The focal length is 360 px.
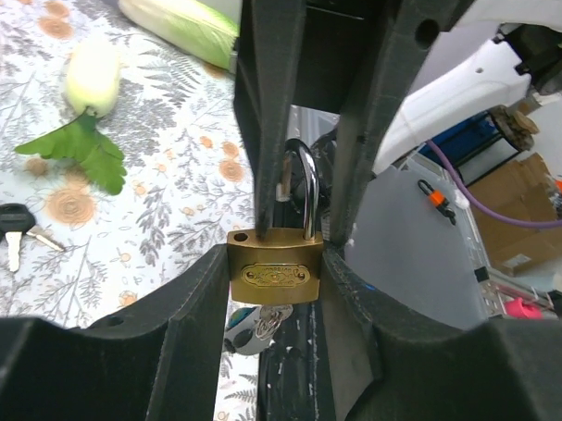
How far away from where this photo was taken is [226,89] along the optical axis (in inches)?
24.55

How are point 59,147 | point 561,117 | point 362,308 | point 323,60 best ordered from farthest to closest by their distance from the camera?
point 561,117
point 59,147
point 323,60
point 362,308

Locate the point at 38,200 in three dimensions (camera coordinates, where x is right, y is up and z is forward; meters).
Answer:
(-0.245, 0.010, 0.361)

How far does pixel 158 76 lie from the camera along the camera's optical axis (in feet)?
1.800

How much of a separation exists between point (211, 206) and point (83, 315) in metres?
0.201

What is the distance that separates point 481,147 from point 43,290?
8.462 feet

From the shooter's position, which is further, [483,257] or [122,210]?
[483,257]

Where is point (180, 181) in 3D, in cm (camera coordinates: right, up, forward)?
(-13.1, 3.7, 47.0)

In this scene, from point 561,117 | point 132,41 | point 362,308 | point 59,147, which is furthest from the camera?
point 561,117

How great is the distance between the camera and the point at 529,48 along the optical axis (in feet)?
1.249

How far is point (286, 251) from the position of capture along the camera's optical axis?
5.29 inches

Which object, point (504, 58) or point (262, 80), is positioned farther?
point (504, 58)

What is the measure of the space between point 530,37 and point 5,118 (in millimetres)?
565

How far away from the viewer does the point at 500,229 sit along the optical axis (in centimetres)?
199.5

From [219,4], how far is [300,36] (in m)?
0.567

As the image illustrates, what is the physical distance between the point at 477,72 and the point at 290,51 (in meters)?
0.372

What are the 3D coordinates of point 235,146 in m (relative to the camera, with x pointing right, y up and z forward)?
(-0.070, 0.099, 0.564)

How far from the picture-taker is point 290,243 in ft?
0.445

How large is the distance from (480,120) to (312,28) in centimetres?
256.0

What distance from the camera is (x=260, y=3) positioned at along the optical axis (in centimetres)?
11.7

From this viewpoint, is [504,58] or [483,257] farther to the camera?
[483,257]

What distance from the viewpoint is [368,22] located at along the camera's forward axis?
0.478 ft

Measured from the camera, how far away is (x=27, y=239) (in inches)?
13.27
